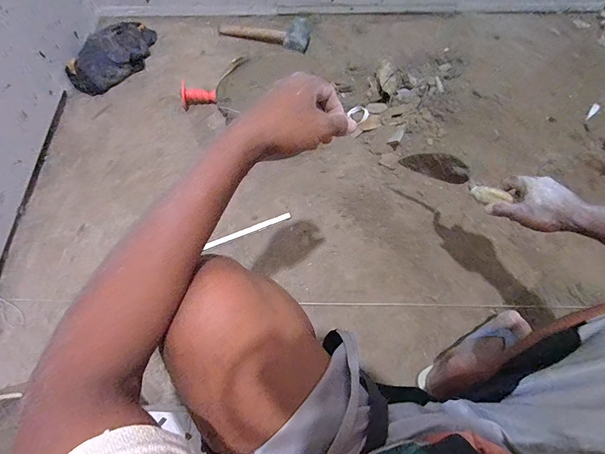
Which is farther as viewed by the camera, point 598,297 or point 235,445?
point 598,297

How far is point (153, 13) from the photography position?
1.096m

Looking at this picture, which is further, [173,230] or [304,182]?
[304,182]

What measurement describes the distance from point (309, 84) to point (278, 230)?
0.516 m

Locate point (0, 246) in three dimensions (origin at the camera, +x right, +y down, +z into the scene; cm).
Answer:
(-67.4, 4.3, 74.2)

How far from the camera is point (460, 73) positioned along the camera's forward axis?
1.004 metres

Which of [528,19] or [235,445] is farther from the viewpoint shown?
[528,19]

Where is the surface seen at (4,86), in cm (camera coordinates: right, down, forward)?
(-67.1, -31.6, 75.0)

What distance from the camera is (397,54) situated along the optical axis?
1091 mm

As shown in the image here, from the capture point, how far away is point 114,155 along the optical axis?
0.885 metres

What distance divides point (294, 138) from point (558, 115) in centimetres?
99.3

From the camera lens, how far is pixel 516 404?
387 millimetres

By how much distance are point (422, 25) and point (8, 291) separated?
1.381m

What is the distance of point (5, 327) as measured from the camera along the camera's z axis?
703 millimetres

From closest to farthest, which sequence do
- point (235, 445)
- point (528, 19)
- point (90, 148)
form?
point (235, 445) → point (90, 148) → point (528, 19)

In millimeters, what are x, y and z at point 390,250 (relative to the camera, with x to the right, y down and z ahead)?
(208, 56, 790)

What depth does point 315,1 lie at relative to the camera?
1.086 metres

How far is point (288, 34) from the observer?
3.314 feet

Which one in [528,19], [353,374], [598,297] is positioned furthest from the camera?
[528,19]

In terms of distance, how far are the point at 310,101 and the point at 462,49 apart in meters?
1.028

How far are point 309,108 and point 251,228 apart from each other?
52.4 centimetres

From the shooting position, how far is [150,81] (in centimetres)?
98.1

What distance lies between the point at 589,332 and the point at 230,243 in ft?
2.124
